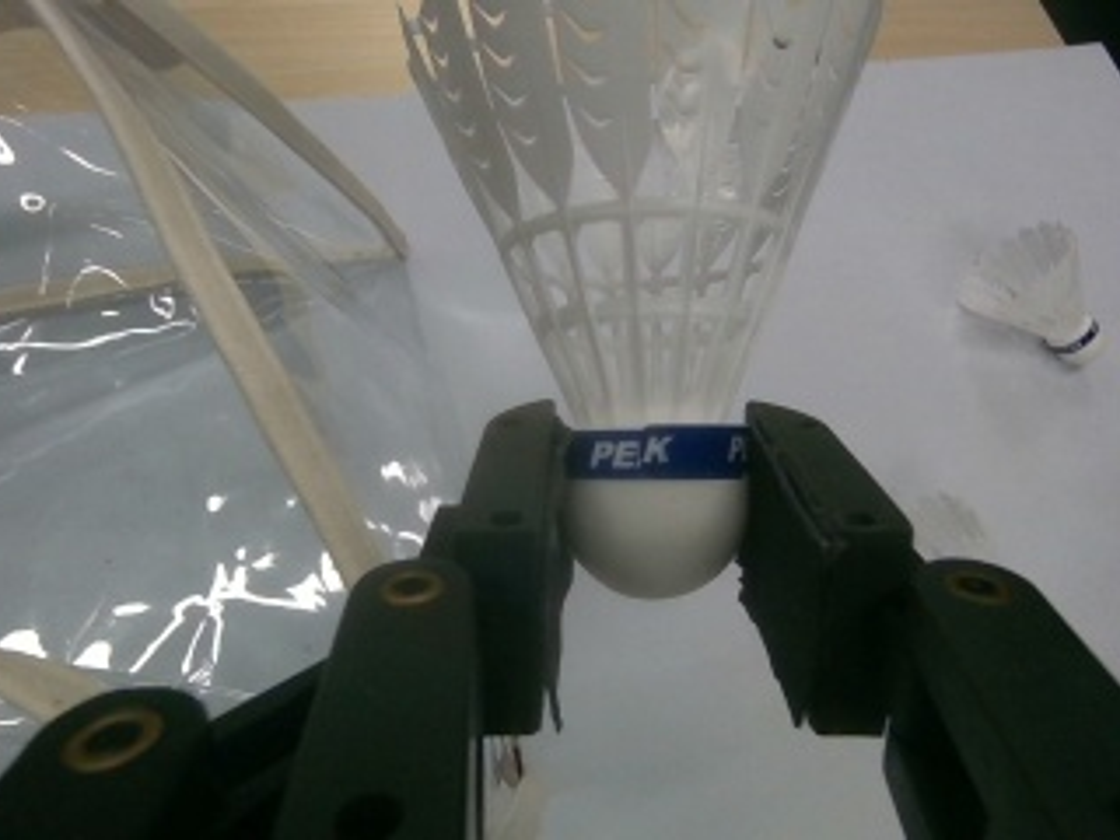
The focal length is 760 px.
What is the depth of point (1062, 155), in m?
0.51
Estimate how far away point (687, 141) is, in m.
0.08
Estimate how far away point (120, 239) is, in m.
0.33
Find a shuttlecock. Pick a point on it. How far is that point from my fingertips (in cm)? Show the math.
Where the fingertips would meet: at (643, 470), depth ≈ 11.4 cm
Shuttlecock: at (1023, 281), depth ≈ 42.2 cm
Ahead = object depth - fingertip depth = 42.2 - 11.4 = 30.8 cm
Right of the fingertips ≈ 23.9 cm
Down from the fingertips ≈ -8.5 cm
Straight-line distance = √(ahead² + right² + down²) = √(30.8² + 23.9² + (-8.5)²) = 39.9 cm
